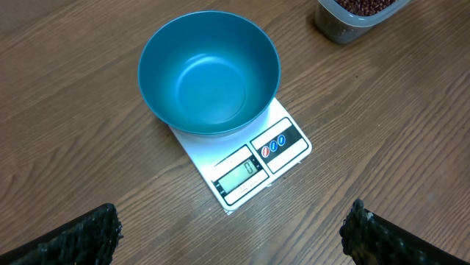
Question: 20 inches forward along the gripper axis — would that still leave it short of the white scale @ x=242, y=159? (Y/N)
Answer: N

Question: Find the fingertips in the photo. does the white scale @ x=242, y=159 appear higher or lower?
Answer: higher

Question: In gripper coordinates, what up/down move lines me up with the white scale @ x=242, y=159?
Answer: down: 4.1 inches

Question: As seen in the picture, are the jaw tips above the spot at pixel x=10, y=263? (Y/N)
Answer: Y

